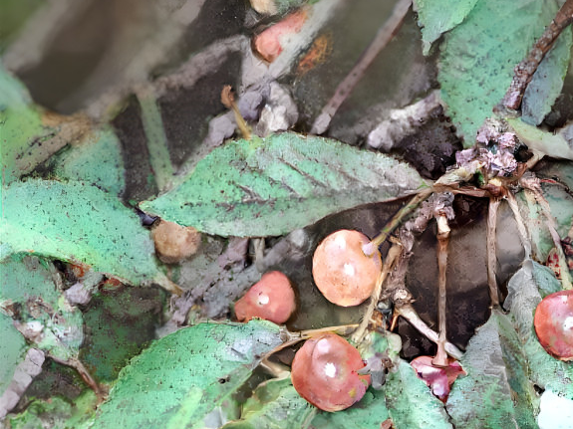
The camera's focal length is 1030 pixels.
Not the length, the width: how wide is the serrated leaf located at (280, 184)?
0.016 m
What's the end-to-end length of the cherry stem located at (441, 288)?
0.024 m
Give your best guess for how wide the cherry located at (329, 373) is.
0.012 m
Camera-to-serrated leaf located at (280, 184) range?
0.163 m
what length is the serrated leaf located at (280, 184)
0.044 m
